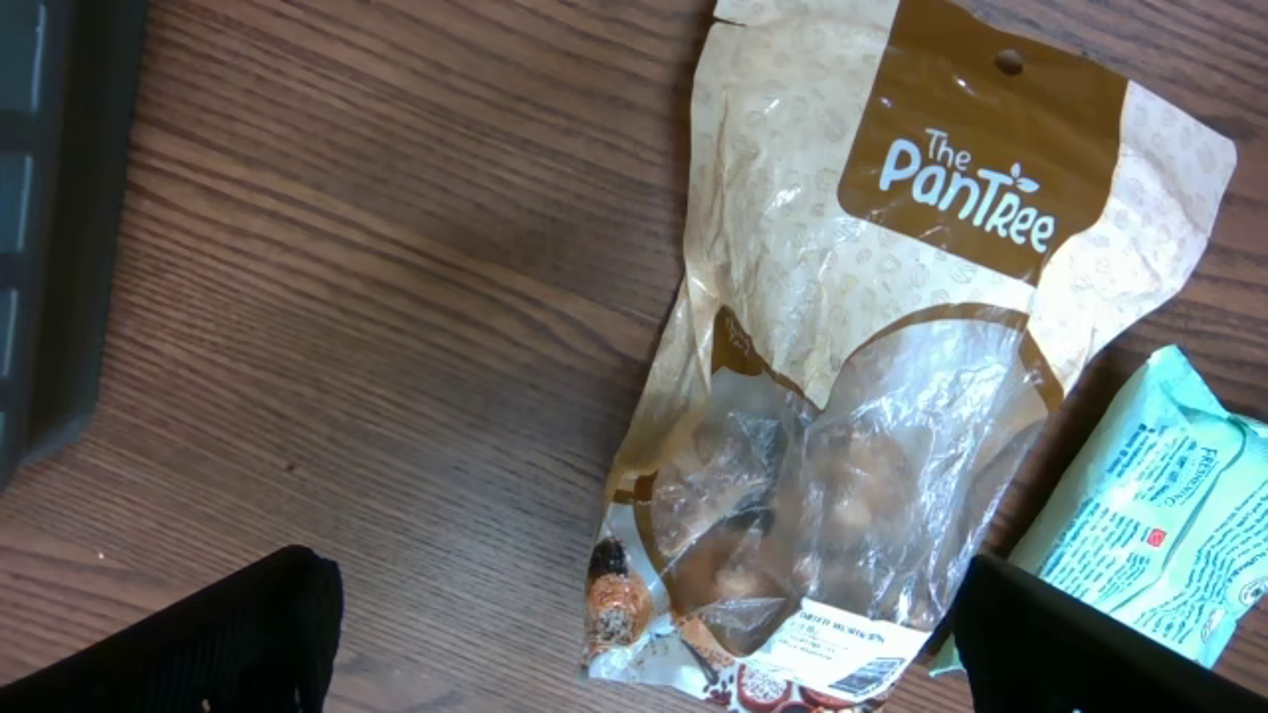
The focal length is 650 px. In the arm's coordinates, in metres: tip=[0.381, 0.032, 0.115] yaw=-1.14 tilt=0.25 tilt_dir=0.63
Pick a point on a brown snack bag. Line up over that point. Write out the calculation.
Brown snack bag: pixel (957, 195)
Going straight down, the gripper lands at: (651, 391)
Error right in the picture ≈ 0.076 m
Error up in the picture ≈ 0.061 m
Picture right, in the arm's axes = (cos(yaw), sin(yaw)) = (cos(-1.14), sin(-1.14)) = (0.418, -0.909)
Picture up, in the arm's axes = (-sin(yaw), cos(yaw)) = (0.909, 0.418)
Move = error right * picture right + error up * picture up = 0.076 * (0.418, -0.909) + 0.061 * (0.909, 0.418) = (0.087, -0.044) m
Target = tip + move = (0.381, 0.032) + (0.087, -0.044) = (0.468, -0.012) m
Distance to move = sqrt(0.087^2 + (-0.044)^2) = 0.097 m
Lined up to begin with (within 0.02 m)? 0.097 >= 0.02, so no
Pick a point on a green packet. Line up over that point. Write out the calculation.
Green packet: pixel (1146, 537)
Going straight down, the gripper lands at: (651, 391)
Error right in the picture ≈ 0.147 m
Error up in the picture ≈ -0.036 m
Picture right, in the arm's axes = (cos(yaw), sin(yaw)) = (cos(-1.14), sin(-1.14)) = (0.418, -0.909)
Picture up, in the arm's axes = (-sin(yaw), cos(yaw)) = (0.909, 0.418)
Move = error right * picture right + error up * picture up = 0.147 * (0.418, -0.909) + (-0.036) * (0.909, 0.418) = (0.029, -0.149) m
Target = tip + move = (0.381, 0.032) + (0.029, -0.149) = (0.410, -0.117) m
Distance to move = sqrt(0.029^2 + (-0.149)^2) = 0.152 m
Lined up to begin with (within 0.02 m)? 0.152 >= 0.02, so no
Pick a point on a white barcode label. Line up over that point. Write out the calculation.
White barcode label: pixel (839, 652)
Going straight down, the gripper lands at: (651, 391)
Error right in the picture ≈ 0.057 m
Error up in the picture ≈ -0.069 m
Picture right, in the arm's axes = (cos(yaw), sin(yaw)) = (cos(-1.14), sin(-1.14)) = (0.418, -0.909)
Picture up, in the arm's axes = (-sin(yaw), cos(yaw)) = (0.909, 0.418)
Move = error right * picture right + error up * picture up = 0.057 * (0.418, -0.909) + (-0.069) * (0.909, 0.418) = (-0.039, -0.081) m
Target = tip + move = (0.381, 0.032) + (-0.039, -0.081) = (0.342, -0.049) m
Distance to move = sqrt((-0.039)^2 + (-0.081)^2) = 0.090 m
Lined up to begin with (within 0.02 m)? 0.090 >= 0.02, so no
